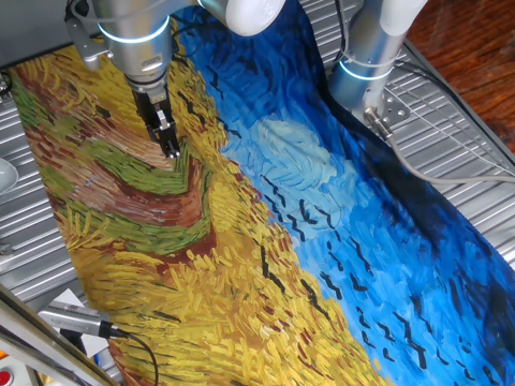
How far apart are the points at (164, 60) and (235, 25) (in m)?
0.15
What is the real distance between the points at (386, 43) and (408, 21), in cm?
5.5
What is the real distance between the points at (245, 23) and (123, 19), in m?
0.16
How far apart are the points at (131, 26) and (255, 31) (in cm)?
16.5
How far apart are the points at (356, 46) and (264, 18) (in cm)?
43.6
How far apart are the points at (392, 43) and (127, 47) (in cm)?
55.9
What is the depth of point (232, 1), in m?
0.61
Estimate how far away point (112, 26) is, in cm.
65.8
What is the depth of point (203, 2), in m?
0.65
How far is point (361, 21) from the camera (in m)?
0.98
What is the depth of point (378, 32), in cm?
96.7
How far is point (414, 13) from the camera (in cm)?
94.2
